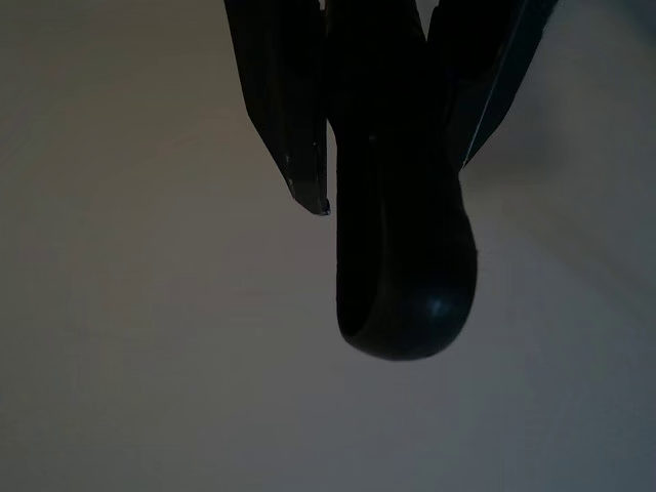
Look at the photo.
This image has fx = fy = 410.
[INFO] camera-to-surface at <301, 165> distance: 7.8 centimeters.
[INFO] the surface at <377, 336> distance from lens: 6.1 centimeters.
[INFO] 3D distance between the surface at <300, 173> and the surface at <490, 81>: 3.8 centimeters.
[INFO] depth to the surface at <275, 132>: 7.2 centimeters.
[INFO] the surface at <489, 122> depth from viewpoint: 7.3 centimeters.
